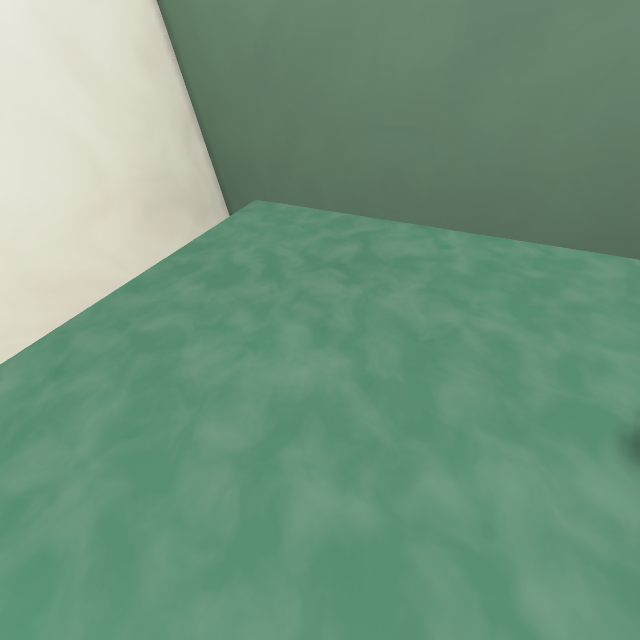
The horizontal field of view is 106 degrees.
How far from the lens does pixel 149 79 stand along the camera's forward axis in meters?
1.075

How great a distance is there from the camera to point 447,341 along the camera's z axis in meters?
0.261

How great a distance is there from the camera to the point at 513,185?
914 millimetres

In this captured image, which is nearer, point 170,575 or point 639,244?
point 170,575

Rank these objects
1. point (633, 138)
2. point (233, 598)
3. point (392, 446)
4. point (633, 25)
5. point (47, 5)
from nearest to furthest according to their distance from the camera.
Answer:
point (233, 598)
point (392, 446)
point (633, 25)
point (633, 138)
point (47, 5)

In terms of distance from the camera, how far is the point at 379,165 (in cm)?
106.8

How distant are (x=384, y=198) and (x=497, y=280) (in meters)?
0.989

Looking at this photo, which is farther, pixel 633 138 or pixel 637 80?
pixel 633 138

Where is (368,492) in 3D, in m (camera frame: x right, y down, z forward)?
(0.035, 0.126, 0.175)

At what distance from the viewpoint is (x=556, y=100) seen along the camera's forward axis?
2.413 ft

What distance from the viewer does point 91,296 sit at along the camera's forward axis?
111.9 cm

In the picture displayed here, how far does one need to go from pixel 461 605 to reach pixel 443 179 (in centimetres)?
122.0

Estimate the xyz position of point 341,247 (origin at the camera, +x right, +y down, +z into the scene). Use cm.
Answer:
(3.6, -12.1, 39.9)

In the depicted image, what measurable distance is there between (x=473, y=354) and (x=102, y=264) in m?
1.493

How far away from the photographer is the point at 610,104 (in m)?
0.698

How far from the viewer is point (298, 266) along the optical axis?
370mm

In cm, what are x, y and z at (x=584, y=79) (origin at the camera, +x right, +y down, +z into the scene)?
(75.9, -69.0, 68.9)

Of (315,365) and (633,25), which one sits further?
(633,25)

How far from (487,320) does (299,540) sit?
0.917ft

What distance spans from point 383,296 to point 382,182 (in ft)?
3.349

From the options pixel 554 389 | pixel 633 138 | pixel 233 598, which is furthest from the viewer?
pixel 633 138

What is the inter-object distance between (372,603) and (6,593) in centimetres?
22.9

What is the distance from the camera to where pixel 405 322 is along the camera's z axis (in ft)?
0.926
